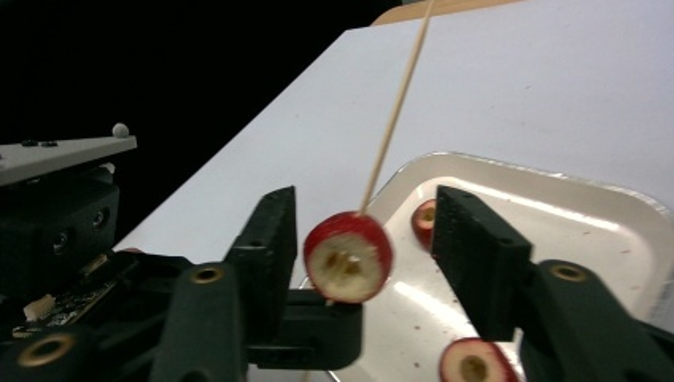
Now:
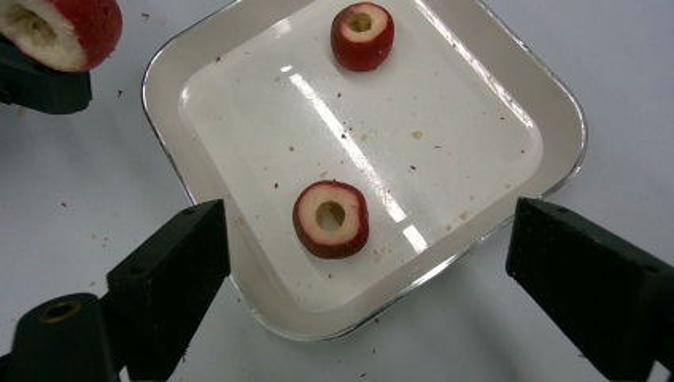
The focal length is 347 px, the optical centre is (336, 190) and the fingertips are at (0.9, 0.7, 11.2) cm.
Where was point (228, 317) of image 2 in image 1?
out of view
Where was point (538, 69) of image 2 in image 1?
[585, 185]
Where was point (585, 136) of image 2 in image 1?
[670, 213]
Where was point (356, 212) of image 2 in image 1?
[496, 358]
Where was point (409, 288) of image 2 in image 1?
out of view
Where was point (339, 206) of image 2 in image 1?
[477, 359]
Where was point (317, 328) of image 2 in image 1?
out of view
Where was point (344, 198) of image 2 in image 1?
[478, 348]
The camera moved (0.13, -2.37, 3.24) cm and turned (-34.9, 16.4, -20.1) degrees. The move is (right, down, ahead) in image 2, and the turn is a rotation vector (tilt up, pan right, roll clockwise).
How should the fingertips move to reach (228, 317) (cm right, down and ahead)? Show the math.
In image 1: out of view, so can't triangulate
Depth ≈ 14.3 cm
Right of the camera = (x - centre x) * depth / focal length = (228 - 336) * 14.3 / 347 = -4.5 cm
Down from the camera = (y - centre y) * depth / focal length = (317 - 190) * 14.3 / 347 = 5.2 cm
Offset = (right, down, depth) - fingertips = (-4.5, 5.2, 14.3) - (0.9, 0.7, 11.2) = (-5.4, 4.5, 3.1) cm
Between the fingers? no
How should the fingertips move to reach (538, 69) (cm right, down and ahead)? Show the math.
In image 1: (585, 185)
Lens distortion: small
With the camera's turn undone = (585, 185) rotated by (34.9, -16.4, 20.1) degrees = (502, 42)
Parallax in x = 502 - 538 = -36 px
Pixels from centre = 502 - 336 = 166 px
Depth = (focal length * move right - pixels from centre * move ahead) / parallax = (347 * 0.13 - 166 * 3.24) / (-36) = (45.11 - 537.84) / (-36) = -492.73 / (-36) = 13.7 cm
Right of the camera = (x - centre x) * depth / focal length = (538 - 336) * 13.7 / 347 = 8.0 cm
Down from the camera = (y - centre y) * depth / focal length = (69 - 190) * 13.7 / 347 = -4.8 cm
Offset = (right, down, depth) - fingertips = (8.0, -4.8, 13.7) - (0.9, 0.7, 11.2) = (7.1, -5.5, 2.5) cm
Between the fingers? no
